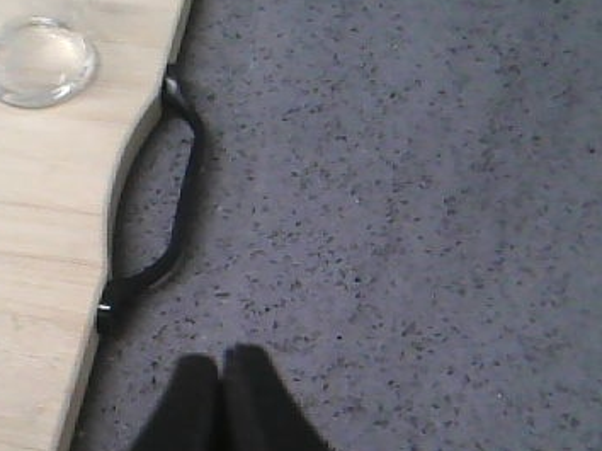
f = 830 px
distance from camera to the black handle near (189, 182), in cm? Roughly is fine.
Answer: about 29 cm
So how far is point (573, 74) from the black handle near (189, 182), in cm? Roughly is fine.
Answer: about 17 cm
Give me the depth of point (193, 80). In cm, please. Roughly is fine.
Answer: about 34 cm
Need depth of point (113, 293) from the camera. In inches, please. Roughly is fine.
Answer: about 10 in
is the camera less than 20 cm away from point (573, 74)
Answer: no
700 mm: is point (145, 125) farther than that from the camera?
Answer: no
